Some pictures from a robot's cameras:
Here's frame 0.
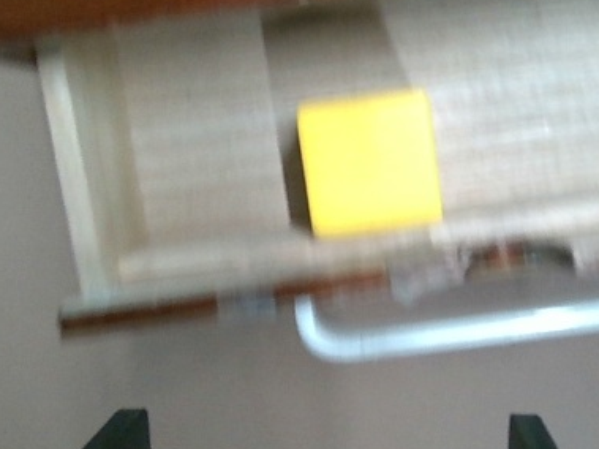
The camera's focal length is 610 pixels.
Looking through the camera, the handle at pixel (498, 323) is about 24.9 cm away.
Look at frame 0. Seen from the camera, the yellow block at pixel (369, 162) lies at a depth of 22.5 cm.
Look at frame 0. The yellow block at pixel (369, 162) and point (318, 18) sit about 8.2 cm from each other.
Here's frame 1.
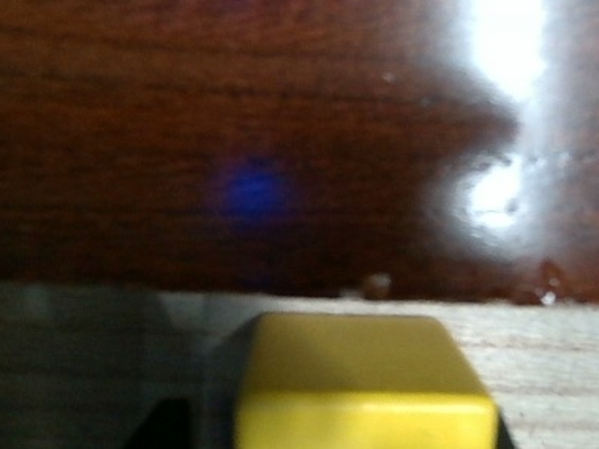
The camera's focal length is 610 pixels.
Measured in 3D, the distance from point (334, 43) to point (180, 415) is 11.4 cm.
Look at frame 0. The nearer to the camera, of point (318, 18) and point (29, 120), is point (318, 18).
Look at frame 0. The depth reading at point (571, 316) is 24.6 cm.
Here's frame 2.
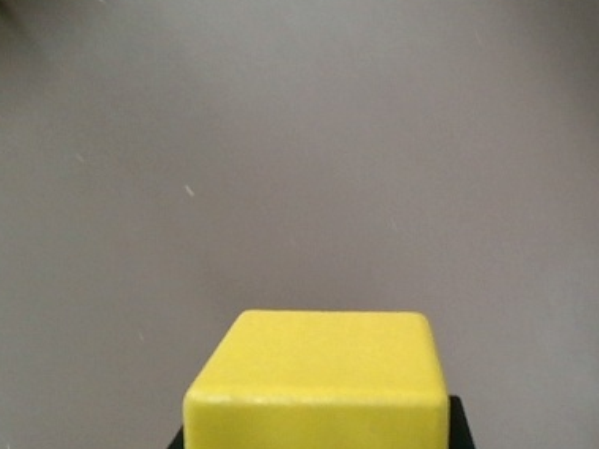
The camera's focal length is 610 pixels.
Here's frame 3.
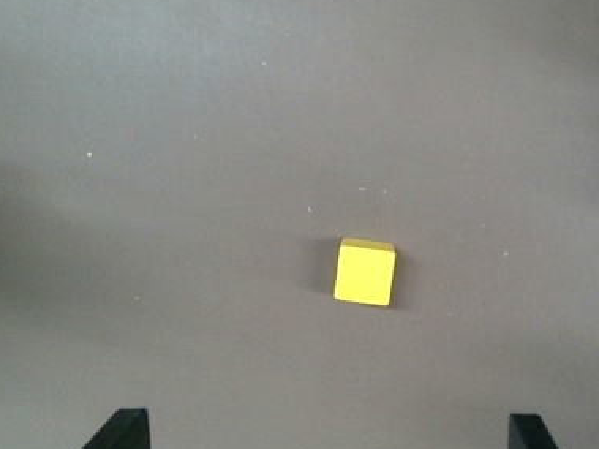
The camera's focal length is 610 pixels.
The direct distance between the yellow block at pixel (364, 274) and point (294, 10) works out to 25.5 cm.
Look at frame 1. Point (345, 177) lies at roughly 6.8 cm from the camera.
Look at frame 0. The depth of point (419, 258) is 21.7 cm.
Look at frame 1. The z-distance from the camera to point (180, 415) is 15.3 cm.
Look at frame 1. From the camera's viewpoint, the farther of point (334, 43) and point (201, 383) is point (201, 383).
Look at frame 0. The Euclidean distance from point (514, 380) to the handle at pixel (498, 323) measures 17.8 cm.
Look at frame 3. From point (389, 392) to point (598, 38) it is 39.2 cm.
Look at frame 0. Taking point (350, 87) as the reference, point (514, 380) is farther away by 13.4 cm.
